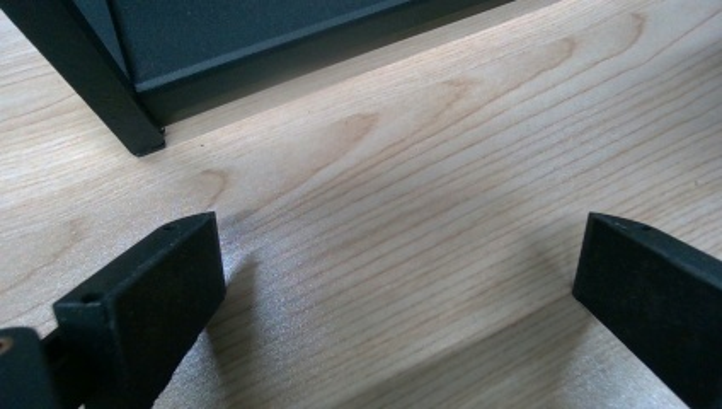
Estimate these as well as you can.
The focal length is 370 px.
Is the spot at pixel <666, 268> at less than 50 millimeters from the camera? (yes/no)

No.

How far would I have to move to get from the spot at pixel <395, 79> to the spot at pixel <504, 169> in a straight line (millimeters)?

60 millimeters.

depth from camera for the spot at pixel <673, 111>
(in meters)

0.156 meters.

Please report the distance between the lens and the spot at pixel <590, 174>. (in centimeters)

14.3 centimeters.

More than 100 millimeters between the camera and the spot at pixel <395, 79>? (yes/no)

Yes.

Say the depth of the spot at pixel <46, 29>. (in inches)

3.7 inches.

